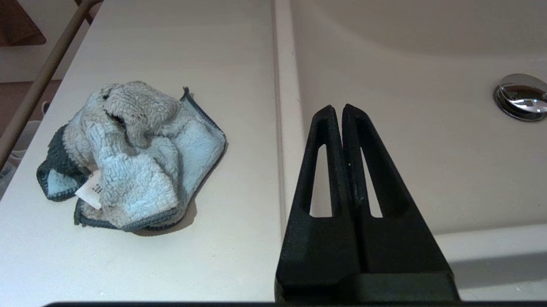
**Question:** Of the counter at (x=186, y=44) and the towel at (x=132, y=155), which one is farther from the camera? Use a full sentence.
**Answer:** Comparing how far the towel at (x=132, y=155) and the counter at (x=186, y=44) are from the camera, the farther is the counter.

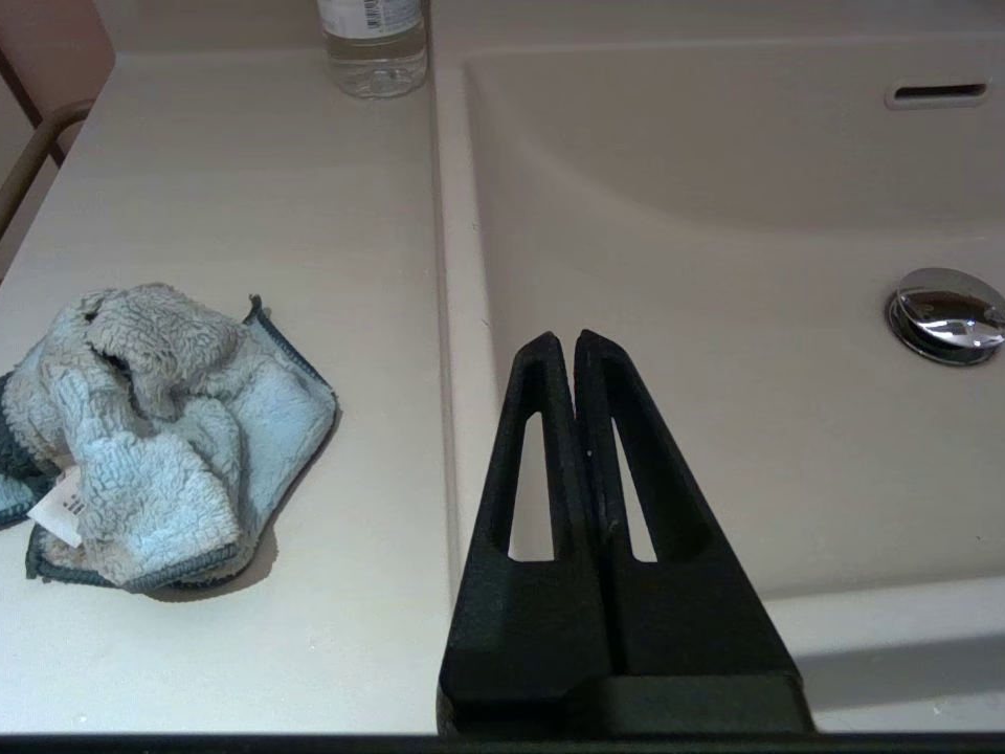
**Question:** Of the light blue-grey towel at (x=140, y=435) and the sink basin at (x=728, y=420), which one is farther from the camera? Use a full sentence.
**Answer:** Comparing how far the sink basin at (x=728, y=420) and the light blue-grey towel at (x=140, y=435) are from the camera, the farther is the sink basin.

